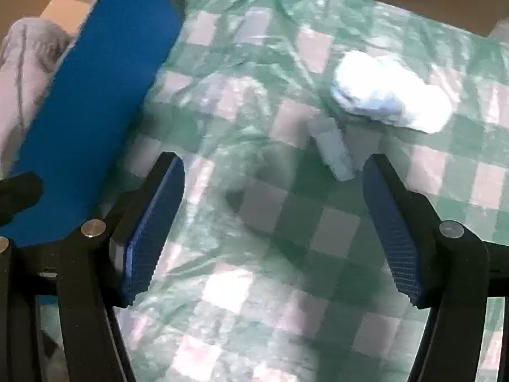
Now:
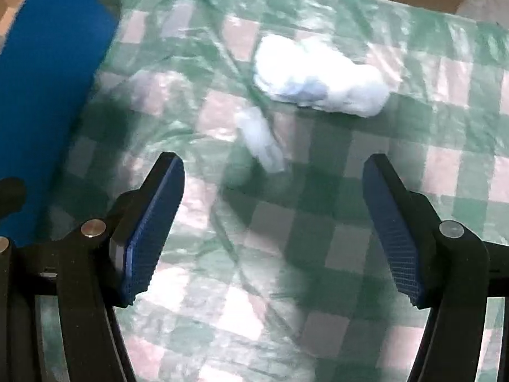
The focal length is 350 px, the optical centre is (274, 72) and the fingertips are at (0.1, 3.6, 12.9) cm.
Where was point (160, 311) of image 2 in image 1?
[219, 312]
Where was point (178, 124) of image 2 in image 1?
[251, 129]
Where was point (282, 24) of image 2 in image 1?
[354, 40]
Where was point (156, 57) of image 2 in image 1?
[229, 61]
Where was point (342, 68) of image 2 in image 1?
[415, 87]
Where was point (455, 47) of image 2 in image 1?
[506, 74]
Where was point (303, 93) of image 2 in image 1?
[382, 109]
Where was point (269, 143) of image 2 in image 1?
[342, 153]
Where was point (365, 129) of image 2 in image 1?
[425, 144]
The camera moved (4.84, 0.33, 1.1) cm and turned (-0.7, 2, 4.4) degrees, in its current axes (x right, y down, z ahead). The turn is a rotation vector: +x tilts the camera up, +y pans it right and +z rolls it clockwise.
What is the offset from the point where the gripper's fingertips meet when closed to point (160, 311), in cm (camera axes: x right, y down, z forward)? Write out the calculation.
Same point in image 1: (219, 312)
Lens distortion: too large to triangulate
Depth ≈ 19.9 cm
Right of the camera ≈ -8.2 cm
Down from the camera ≈ 17.3 cm
From the fingertips = (right, down, depth) − fingertips = (-8.2, 17.3, 19.9) − (0.1, 3.6, 12.9) = (-8.3, 13.7, 7.0) cm
Is that point where the fingertips would close? no
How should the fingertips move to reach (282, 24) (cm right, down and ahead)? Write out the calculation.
Same point in image 1: (354, 40)
Lens distortion: small
Corrected for the turn = (354, 40) rotated by (0.7, -2, -4.4) degrees = (339, 30)
Shift in x = 339 − 282 = 57 px
Pixels from centre = 339 − 274 = 65 px
Depth = (focal length × move right − pixels from centre × move ahead) / shift = (350 × 4.84 − 65 × 1.1) / 57 = (1694 − 71.5) / 57 = 1622.5 / 57 = 28.5 cm
Right of the camera = (x − centre x) × depth / focal length = (282 − 274) × 28.5 / 350 = 0.7 cm
Down from the camera = (y − centre y) × depth / focal length = (24 − 72) × 28.5 / 350 = -3.9 cm
From the fingertips = (right, down, depth) − fingertips = (0.7, -3.9, 28.5) − (0.1, 3.6, 12.9) = (0.6, -7.5, 15.6) cm
Is that point where the fingertips would close? no
